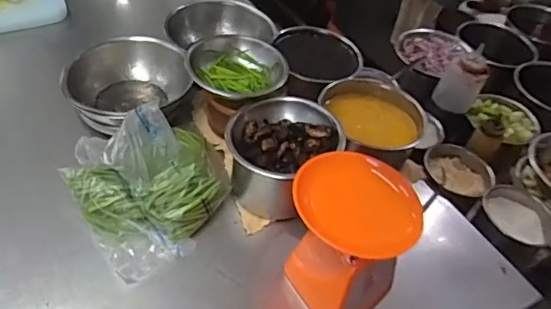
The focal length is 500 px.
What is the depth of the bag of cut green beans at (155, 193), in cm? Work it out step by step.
Edge pixels: (83, 136), (160, 268)
Physical span ≈ 23.4 cm
Span in pixels = sqrt((160 - 83)^2 + (268 - 136)^2) = 153 px
Depth = focal length * physical span / span in pixels = 500 * 23.4 / 153 = 76.5 cm
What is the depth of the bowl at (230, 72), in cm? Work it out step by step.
Edge pixels: (185, 58), (288, 76)
Physical span ≈ 18.3 cm
Span in pixels = sqrt((288 - 185)^2 + (76 - 58)^2) = 105 px
Depth = focal length * physical span / span in pixels = 500 * 18.3 / 105 = 87.1 cm
